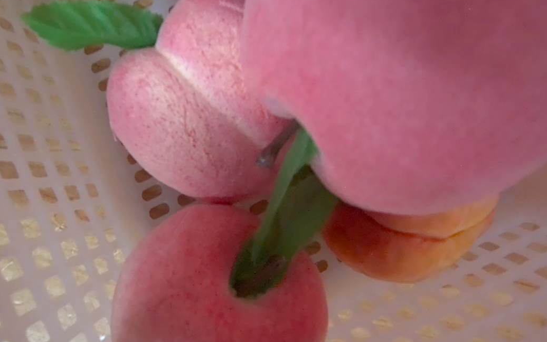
Which is more close to camera, the reddish peach at 217,319 or point 191,101?
1) point 191,101
2) the reddish peach at 217,319
2
Report the point-to-point distance between the reddish peach at 217,319 and point 140,117.
1) 13 cm
2) 7 cm
2
distance camera point 207,141
1) 21 cm
2) 12 cm
2
So how far away from us is point 112,124 in this picture?
1) 18 cm
2) 12 cm
3) 26 cm
2
Does point 140,117 sit beyond the 30 cm mark from the camera?
1) Yes
2) No
2
Compared with point 192,177, is point 509,181 farther from the camera?
1) No
2) Yes
1
Need depth of point 256,166 from the camera.
1) 8 cm
2) 13 cm
3) 20 cm
2
